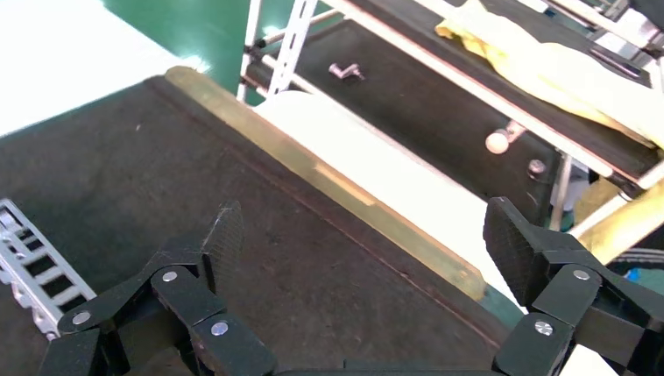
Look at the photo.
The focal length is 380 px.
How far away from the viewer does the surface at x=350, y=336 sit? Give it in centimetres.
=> 32.5 centimetres
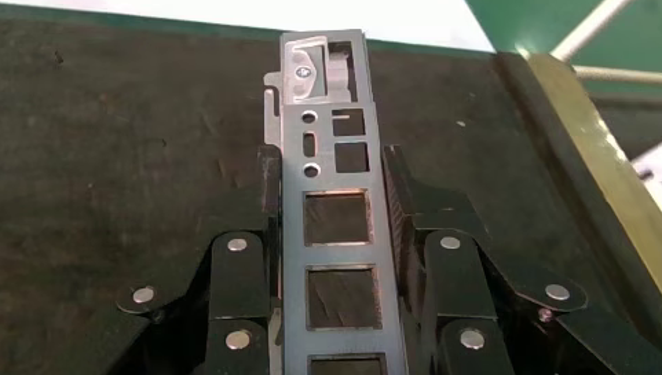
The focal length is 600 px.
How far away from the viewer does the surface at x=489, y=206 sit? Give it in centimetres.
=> 30.5 centimetres
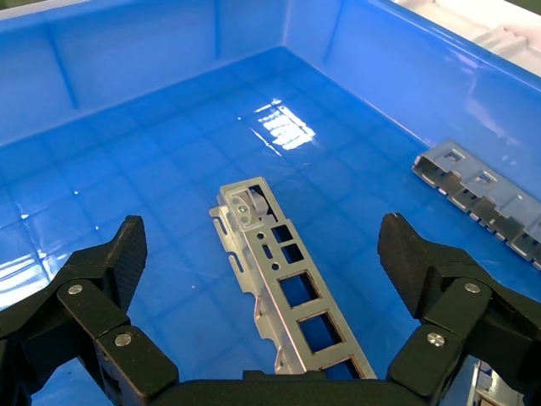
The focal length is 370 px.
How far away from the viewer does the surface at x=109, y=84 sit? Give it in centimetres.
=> 25.9 centimetres
